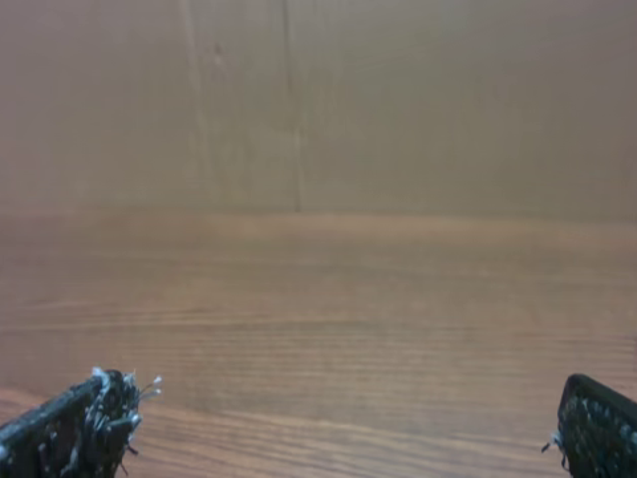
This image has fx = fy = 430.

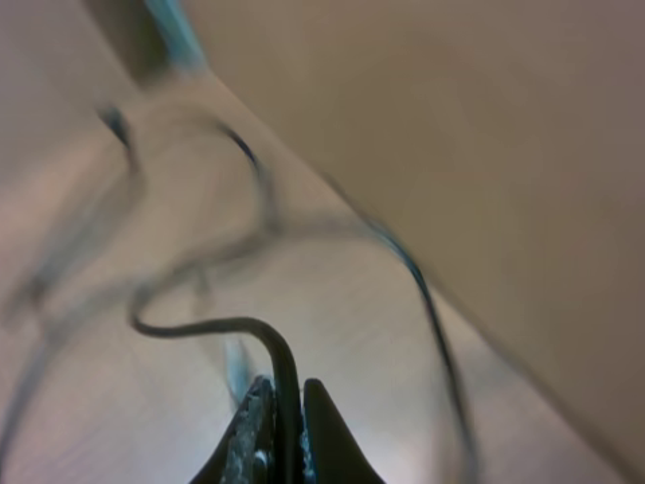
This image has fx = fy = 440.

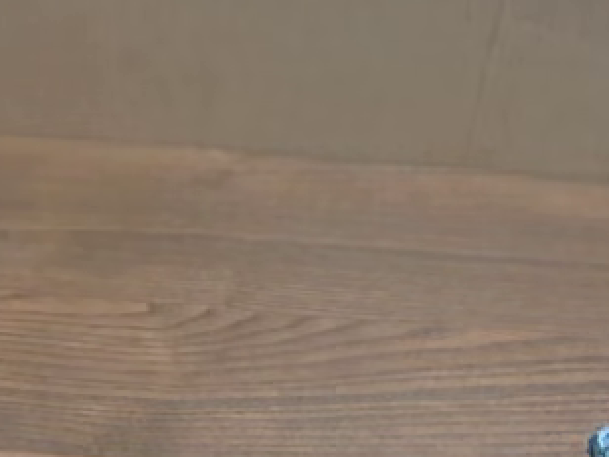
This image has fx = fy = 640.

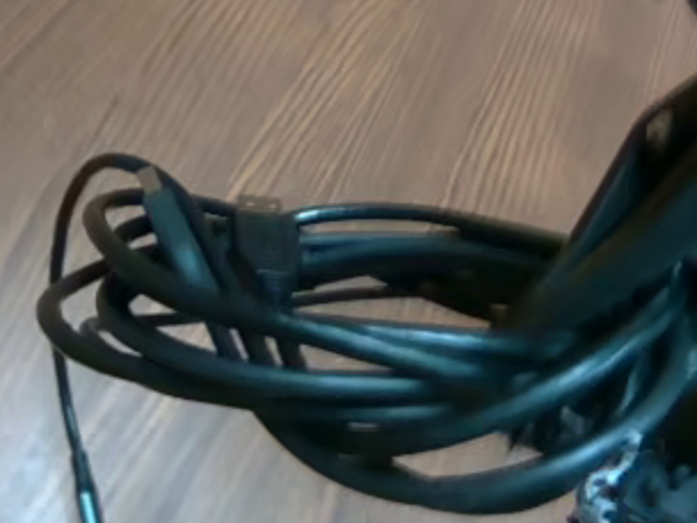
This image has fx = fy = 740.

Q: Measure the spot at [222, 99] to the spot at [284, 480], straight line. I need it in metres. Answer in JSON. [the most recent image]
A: {"answer_m": 0.326}
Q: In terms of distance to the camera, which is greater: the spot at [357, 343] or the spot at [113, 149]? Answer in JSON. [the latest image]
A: {"answer": "spot at [113, 149]"}
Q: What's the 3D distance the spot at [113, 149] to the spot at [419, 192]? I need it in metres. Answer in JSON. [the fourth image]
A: {"answer_m": 0.263}
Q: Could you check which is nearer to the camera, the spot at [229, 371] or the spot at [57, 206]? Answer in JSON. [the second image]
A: {"answer": "spot at [229, 371]"}
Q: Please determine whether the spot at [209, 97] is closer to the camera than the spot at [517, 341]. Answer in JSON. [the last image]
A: {"answer": false}
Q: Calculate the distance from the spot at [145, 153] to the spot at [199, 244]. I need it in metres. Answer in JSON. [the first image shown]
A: {"answer_m": 0.202}
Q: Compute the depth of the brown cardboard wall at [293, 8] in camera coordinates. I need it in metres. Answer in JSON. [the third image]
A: {"answer_m": 0.564}
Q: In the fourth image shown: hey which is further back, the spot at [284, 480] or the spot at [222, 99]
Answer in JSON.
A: {"answer": "spot at [222, 99]"}
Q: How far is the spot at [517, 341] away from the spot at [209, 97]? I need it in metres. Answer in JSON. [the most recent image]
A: {"answer_m": 0.556}
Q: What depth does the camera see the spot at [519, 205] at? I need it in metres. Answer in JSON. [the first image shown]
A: {"answer_m": 0.587}
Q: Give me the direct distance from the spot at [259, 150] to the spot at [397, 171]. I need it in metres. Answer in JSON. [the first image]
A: {"answer_m": 0.204}
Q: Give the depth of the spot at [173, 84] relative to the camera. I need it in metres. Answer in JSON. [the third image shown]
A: {"answer_m": 0.595}
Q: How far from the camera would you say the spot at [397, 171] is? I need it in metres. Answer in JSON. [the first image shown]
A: {"answer_m": 0.606}
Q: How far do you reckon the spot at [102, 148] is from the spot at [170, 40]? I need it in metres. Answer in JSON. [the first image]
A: {"answer_m": 0.209}
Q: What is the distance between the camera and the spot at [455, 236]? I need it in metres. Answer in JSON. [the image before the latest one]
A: {"answer_m": 0.511}
